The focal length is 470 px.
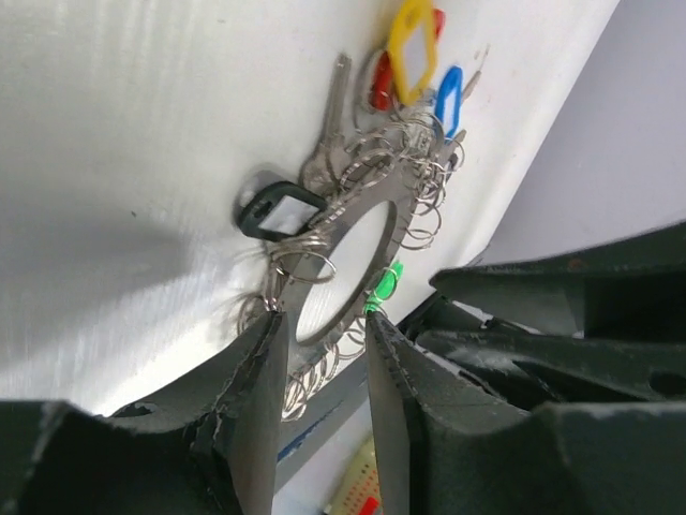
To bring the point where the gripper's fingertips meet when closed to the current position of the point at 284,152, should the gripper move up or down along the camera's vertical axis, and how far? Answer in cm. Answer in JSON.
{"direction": "up", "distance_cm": 5.6}

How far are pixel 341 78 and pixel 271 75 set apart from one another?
38 mm

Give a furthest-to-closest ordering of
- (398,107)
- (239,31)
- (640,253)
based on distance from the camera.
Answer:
(398,107), (640,253), (239,31)

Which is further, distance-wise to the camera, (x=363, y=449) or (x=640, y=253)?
(x=363, y=449)

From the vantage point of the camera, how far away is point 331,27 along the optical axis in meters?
0.152

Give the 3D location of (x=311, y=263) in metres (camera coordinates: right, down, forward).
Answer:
(-0.014, 0.003, 0.200)

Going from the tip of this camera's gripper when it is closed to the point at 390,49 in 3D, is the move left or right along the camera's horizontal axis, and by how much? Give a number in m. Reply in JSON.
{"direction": "right", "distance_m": 0.022}

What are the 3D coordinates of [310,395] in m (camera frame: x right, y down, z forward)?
(-0.023, 0.095, 0.319)

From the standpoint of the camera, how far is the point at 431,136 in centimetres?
24.7

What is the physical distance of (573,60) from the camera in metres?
0.586

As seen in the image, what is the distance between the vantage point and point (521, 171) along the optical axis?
679 millimetres

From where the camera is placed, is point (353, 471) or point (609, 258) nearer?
point (609, 258)

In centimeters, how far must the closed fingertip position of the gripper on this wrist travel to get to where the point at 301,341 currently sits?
10.7

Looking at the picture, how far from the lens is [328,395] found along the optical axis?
38.4cm

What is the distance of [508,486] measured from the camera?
0.042 meters

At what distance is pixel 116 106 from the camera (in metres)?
0.098

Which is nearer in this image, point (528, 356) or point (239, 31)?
point (239, 31)

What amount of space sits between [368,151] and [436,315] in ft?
1.297

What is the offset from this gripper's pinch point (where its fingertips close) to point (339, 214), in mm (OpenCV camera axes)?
(4, -38, 42)

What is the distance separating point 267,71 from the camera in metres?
0.134

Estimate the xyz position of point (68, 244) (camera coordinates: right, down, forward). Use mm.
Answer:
(-62, -3, 103)

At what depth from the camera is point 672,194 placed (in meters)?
0.696

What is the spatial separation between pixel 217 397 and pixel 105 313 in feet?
0.205

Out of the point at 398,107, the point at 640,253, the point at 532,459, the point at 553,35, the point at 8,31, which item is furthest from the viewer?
the point at 553,35

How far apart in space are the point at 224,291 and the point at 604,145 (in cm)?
72.6

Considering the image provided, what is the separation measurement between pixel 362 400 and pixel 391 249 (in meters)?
0.278

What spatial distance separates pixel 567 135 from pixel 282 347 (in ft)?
2.397
